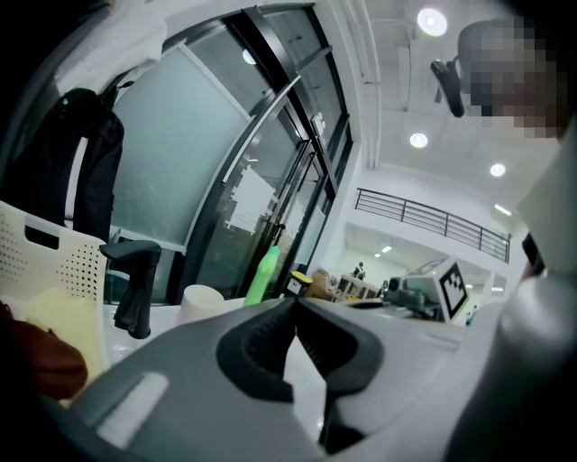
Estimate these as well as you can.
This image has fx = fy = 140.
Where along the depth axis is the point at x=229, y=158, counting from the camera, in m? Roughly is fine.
0.9

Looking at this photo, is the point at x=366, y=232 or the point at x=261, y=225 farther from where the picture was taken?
point at x=366, y=232

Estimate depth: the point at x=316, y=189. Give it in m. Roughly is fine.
2.5

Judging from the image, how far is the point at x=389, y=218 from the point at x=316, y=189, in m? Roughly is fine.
3.0

